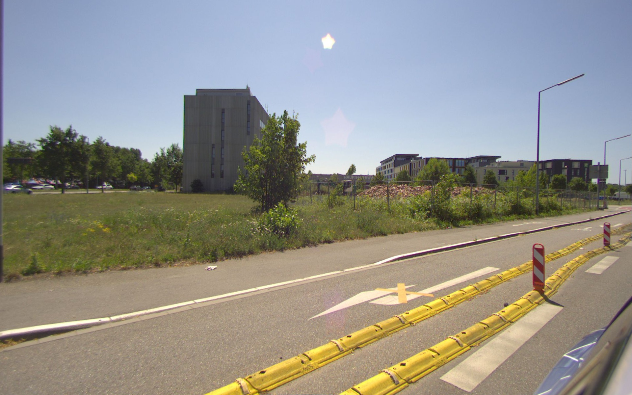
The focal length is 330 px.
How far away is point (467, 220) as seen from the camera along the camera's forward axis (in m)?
15.6

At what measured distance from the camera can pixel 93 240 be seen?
23.2ft

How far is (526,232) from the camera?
43.8ft

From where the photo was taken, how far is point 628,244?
33.8 ft

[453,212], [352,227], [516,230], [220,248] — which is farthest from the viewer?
[453,212]

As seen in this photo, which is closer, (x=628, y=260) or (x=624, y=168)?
(x=628, y=260)

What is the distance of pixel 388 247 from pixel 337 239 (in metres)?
1.53

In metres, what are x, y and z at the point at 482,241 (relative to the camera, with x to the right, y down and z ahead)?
(5.47, 1.46, 10.51)

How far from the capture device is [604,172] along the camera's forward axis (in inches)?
1426

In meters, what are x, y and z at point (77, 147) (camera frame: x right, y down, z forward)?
(-36.74, -6.95, 51.27)

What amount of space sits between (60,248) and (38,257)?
1169 mm

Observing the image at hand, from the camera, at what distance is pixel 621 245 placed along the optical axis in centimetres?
991

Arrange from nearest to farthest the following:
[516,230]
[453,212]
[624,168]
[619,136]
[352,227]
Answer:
1. [352,227]
2. [516,230]
3. [453,212]
4. [619,136]
5. [624,168]

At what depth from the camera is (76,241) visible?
731 centimetres

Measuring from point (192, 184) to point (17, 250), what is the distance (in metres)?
73.4

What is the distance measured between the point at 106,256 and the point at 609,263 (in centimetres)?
1066

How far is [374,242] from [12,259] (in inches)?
310

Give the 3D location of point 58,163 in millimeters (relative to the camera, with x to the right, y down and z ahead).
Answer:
(-39094, -4499, 50460)

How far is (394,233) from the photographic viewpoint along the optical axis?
11.3 meters

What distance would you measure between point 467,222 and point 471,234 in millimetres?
3817

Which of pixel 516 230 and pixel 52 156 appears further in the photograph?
pixel 52 156

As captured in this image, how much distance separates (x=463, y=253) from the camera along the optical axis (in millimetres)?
8361

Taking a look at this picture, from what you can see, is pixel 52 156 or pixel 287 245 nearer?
pixel 287 245
